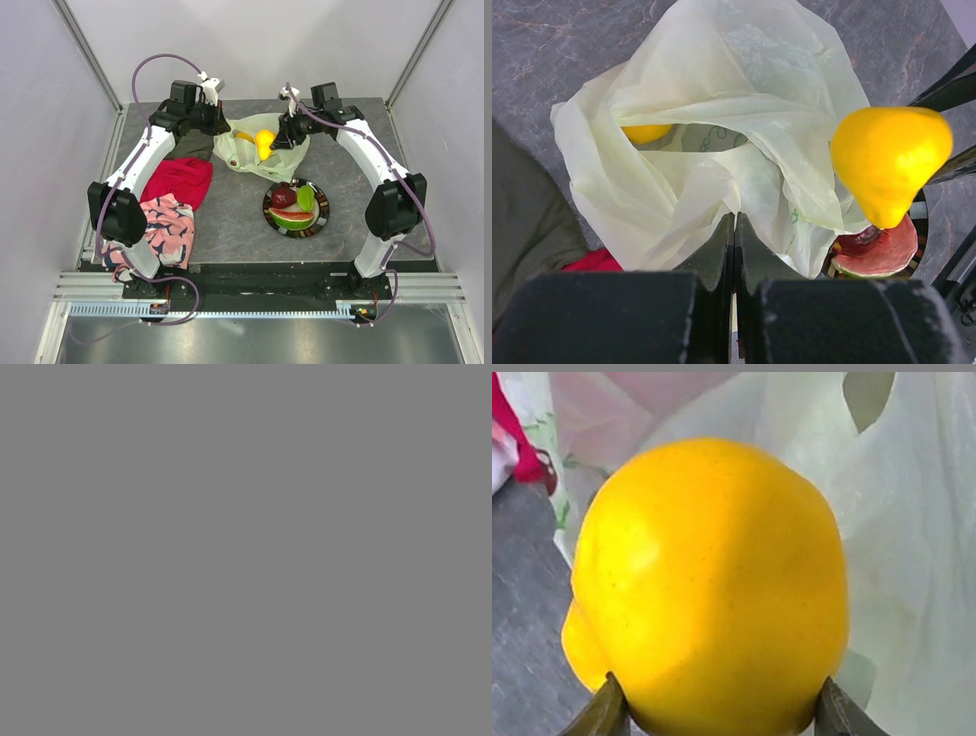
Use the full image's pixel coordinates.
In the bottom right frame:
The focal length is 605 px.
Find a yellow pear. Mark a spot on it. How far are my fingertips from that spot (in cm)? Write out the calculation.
Where the fingertips would meet: at (728, 699), depth ≈ 14.9 cm
Yellow pear: at (708, 591), depth ≈ 11.9 cm
Forward = object depth − fingertip depth = 11.9 − 14.9 = -3.0 cm
Right of the fingertips ≈ -0.3 cm
Down from the fingertips ≈ -2.5 cm
Straight-line distance = √(forward² + right² + down²) = √((-3.0)² + (-0.3)² + (-2.5)²) = 3.9 cm
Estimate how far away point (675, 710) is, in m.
0.12
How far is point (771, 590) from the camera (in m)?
0.12
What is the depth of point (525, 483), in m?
0.46
